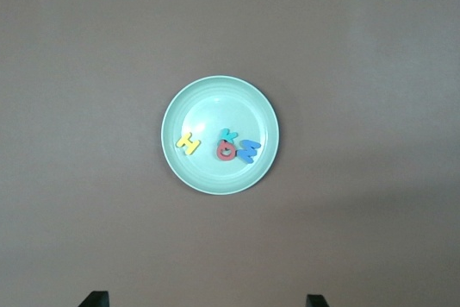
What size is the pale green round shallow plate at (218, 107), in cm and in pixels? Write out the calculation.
Real size: about 19.9 cm
Opposite edges: (220, 76), (220, 194)
Size in pixels = 194 - 76 = 118 px
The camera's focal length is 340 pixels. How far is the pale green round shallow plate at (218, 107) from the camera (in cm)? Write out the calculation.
Depth = focal length * real size / size in pixels = 340 * 19.9 / 118 = 57.3 cm
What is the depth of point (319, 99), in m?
0.577
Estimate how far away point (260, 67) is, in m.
0.572
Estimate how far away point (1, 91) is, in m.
0.591
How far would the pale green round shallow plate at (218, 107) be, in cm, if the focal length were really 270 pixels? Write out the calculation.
Depth = focal length * real size / size in pixels = 270 * 19.9 / 118 = 45.5 cm
